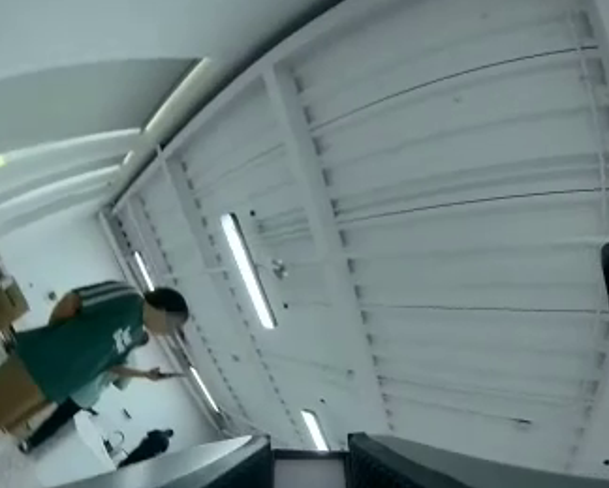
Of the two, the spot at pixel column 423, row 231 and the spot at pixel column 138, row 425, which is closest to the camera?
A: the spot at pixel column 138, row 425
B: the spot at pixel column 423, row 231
B

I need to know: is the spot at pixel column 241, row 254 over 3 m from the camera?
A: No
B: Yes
A

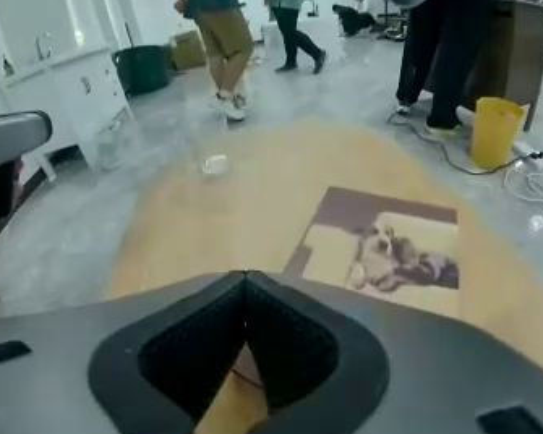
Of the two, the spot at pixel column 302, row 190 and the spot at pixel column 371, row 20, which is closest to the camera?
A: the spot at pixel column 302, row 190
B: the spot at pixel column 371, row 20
A

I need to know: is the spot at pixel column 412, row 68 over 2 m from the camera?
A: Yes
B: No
B

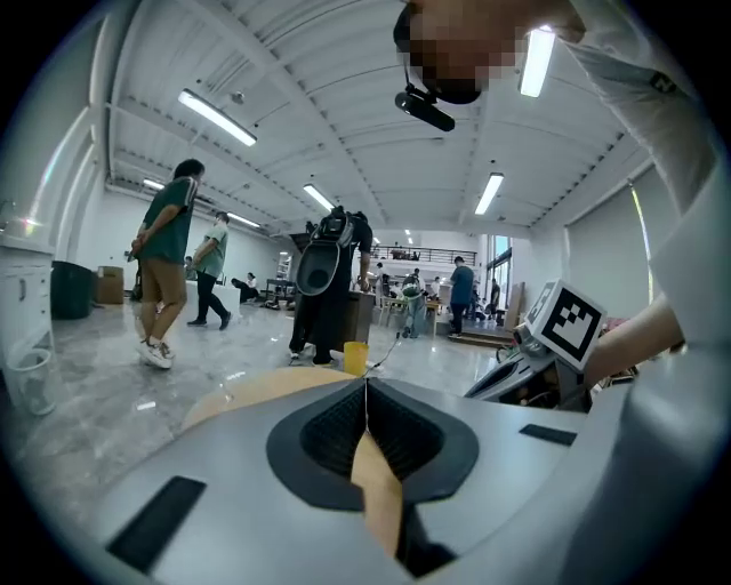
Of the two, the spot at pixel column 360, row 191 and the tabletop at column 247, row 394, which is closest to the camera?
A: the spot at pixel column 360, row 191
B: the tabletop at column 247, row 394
B

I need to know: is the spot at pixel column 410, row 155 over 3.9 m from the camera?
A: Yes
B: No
B

